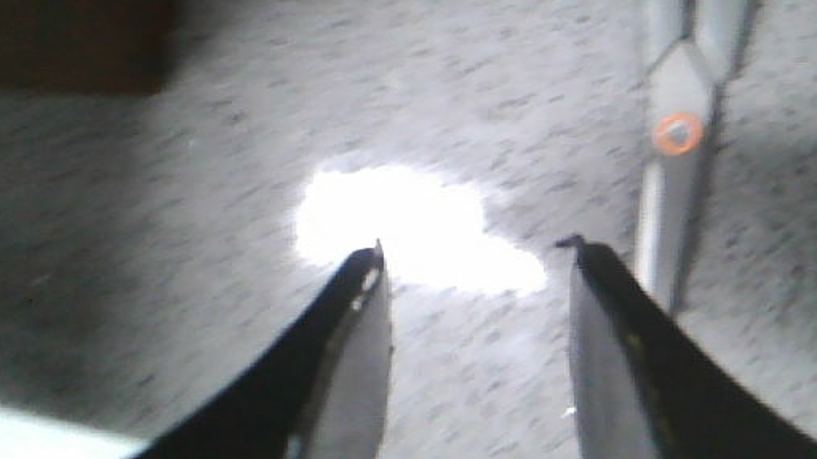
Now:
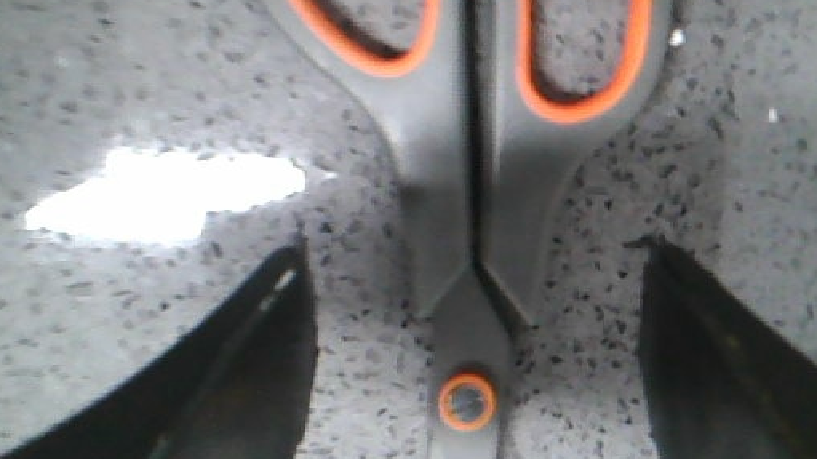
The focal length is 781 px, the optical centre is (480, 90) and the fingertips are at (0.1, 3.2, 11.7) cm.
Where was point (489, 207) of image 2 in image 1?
out of view
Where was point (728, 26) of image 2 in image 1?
out of view
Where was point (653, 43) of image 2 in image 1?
out of view
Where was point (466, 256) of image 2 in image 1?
[680, 29]
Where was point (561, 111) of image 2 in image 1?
out of view
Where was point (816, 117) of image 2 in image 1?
out of view
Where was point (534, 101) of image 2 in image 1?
out of view
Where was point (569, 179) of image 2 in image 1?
out of view
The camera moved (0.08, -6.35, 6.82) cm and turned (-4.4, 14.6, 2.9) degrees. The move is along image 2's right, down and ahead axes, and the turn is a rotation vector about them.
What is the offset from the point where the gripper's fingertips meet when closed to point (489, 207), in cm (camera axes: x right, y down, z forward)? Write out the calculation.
In image 1: out of view, so can't triangulate
Depth: about 14.1 cm
Right of the camera = (x - centre x) * depth / focal length = (489 - 480) * 14.1 / 781 = 0.2 cm
Down from the camera = (y - centre y) * depth / focal length = (207 - 90) * 14.1 / 781 = 2.1 cm
From the fingertips = (right, down, depth) - fingertips = (0.2, 2.1, 14.1) - (0.1, 3.2, 11.7) = (0.1, -1.1, 2.4) cm
Would the fingertips close on that exact spot? no
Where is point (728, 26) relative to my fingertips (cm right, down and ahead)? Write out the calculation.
In image 1: out of view, so can't triangulate
Depth: about 15.1 cm
Right of the camera = (x - centre x) * depth / focal length = (728 - 480) * 15.1 / 781 = 4.8 cm
Down from the camera = (y - centre y) * depth / focal length = (26 - 90) * 15.1 / 781 = -1.2 cm
From the fingertips = (right, down, depth) - fingertips = (4.8, -1.2, 15.1) - (0.1, 3.2, 11.7) = (4.7, -4.4, 3.4) cm
Would the fingertips close on that exact spot? no
